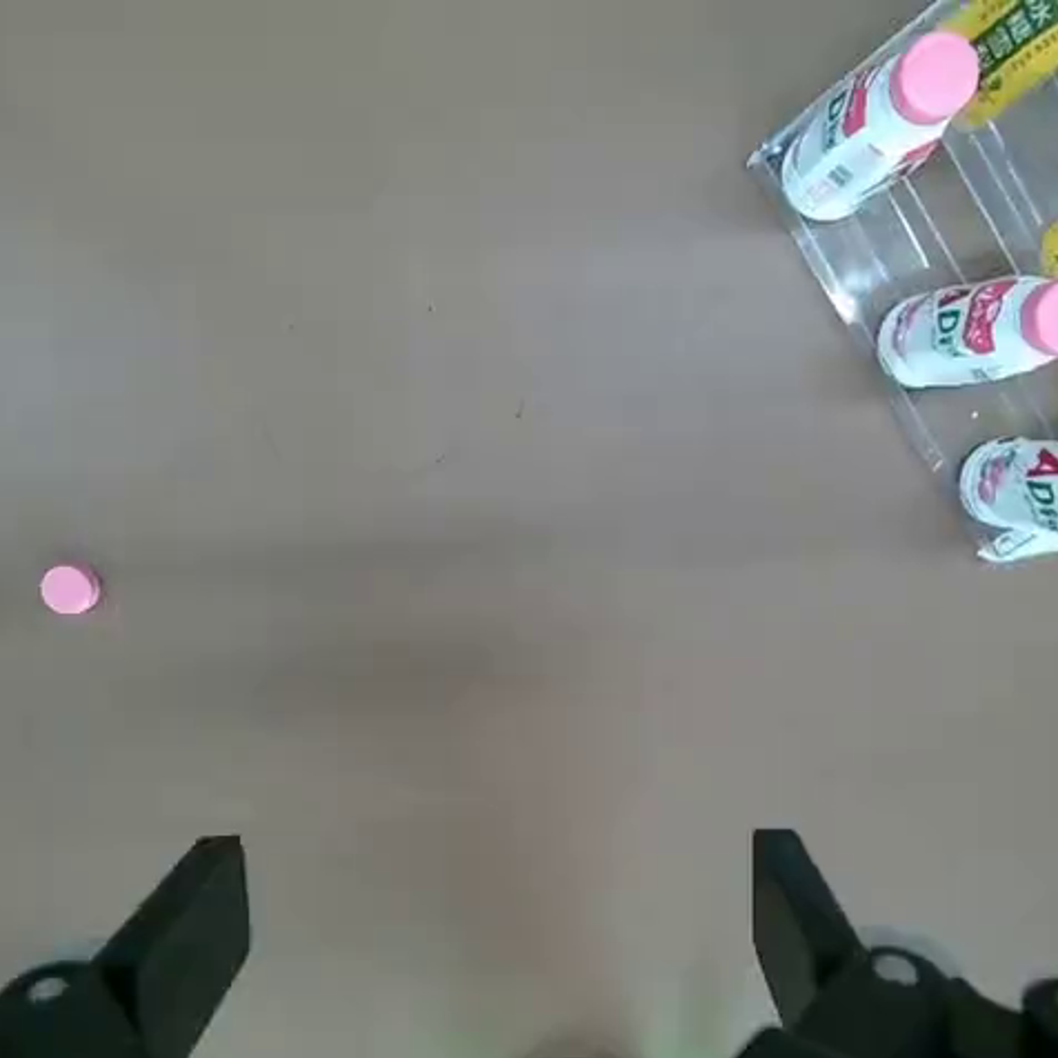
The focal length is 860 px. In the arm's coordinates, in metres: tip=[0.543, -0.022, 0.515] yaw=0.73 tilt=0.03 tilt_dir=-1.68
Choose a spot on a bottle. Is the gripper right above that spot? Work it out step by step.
Bottle: pixel (879, 123)
Where the gripper would land: (559, 519)
Error right in the image ≈ 0.176 m
Error up in the image ≈ 0.231 m
Image right, in the arm's axes = (cos(yaw), sin(yaw)) = (cos(0.73), sin(0.73)) = (0.745, 0.667)
Image up, in the arm's axes = (-sin(yaw), cos(yaw)) = (-0.667, 0.745)
Move = error right · image right + error up · image up = 0.176 · (0.745, 0.667) + 0.231 · (-0.667, 0.745) = (-0.023, 0.289) m
Goal = tip + move = (0.543, -0.022) + (-0.023, 0.289) = (0.520, 0.267) m
Distance to move = √((-0.023)² + 0.289²) = 0.290 m
Lined up (within 0.02 m)? 0.290 ≥ 0.02, so no
